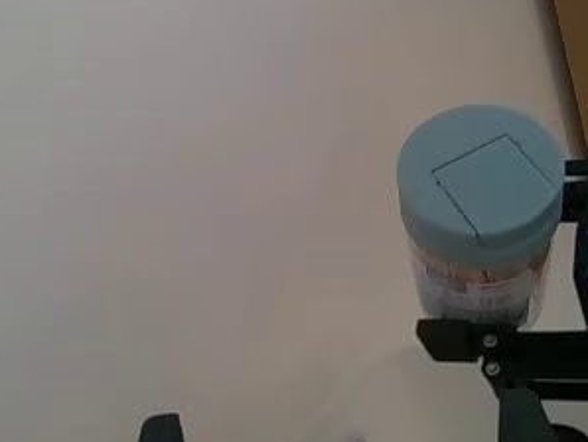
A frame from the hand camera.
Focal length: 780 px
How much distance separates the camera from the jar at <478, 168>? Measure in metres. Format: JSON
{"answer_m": 0.233}

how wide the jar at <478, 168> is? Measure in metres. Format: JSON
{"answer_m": 0.046}

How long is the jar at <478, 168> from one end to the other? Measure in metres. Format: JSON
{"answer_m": 0.070}

